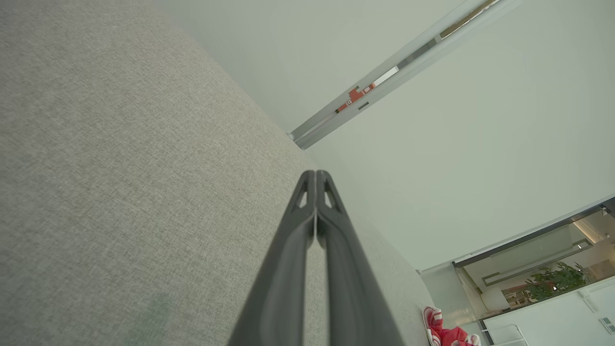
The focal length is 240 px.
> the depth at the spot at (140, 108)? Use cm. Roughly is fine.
Roughly 21 cm.
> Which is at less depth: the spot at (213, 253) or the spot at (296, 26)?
The spot at (213, 253).
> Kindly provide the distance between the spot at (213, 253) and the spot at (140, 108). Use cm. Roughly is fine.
Roughly 15 cm.
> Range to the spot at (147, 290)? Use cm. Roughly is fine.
Roughly 14 cm.
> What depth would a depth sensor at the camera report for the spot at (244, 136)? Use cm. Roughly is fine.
Roughly 32 cm.
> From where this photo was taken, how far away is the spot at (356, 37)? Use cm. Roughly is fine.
Roughly 63 cm.
